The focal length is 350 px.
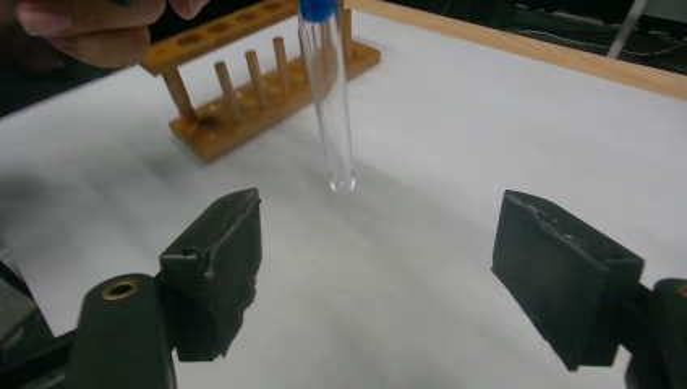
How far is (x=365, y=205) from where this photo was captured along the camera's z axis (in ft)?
0.898

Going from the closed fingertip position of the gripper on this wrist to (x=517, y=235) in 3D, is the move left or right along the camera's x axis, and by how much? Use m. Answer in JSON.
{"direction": "right", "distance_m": 0.035}

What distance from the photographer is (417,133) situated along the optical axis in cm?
32.9

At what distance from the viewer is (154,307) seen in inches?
2.35

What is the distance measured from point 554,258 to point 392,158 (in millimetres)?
237

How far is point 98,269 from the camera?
247 millimetres

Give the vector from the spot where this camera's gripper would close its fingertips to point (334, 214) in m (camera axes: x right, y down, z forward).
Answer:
(-0.015, 0.009, 0.156)

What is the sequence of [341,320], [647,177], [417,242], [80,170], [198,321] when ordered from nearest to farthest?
[198,321] < [341,320] < [417,242] < [647,177] < [80,170]

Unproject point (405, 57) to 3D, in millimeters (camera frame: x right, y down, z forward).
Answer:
(77, -166, 429)

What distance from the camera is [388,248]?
245mm

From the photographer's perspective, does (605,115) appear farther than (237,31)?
Yes

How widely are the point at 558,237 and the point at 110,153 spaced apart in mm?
378

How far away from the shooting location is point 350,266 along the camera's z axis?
0.779 ft

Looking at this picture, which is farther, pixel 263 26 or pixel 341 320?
pixel 263 26

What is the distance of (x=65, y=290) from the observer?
9.34 inches

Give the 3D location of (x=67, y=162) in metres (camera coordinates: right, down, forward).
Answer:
(-0.260, -0.029, 0.330)

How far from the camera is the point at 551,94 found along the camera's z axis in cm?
35.8

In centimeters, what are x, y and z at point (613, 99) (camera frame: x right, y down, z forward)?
(26.9, -9.4, 34.8)

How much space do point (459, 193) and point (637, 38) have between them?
1.979 m

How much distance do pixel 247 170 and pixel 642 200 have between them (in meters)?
0.311

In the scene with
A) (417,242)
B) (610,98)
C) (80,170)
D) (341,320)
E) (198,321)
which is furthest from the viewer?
(610,98)

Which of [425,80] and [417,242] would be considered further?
[425,80]

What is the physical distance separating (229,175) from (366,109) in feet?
0.499

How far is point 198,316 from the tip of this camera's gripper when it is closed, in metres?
0.060

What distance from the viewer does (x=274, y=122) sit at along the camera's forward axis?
13.68 inches

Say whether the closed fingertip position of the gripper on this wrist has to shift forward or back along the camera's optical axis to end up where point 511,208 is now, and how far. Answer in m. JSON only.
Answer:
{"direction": "back", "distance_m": 0.022}

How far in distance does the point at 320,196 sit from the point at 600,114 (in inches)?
11.02
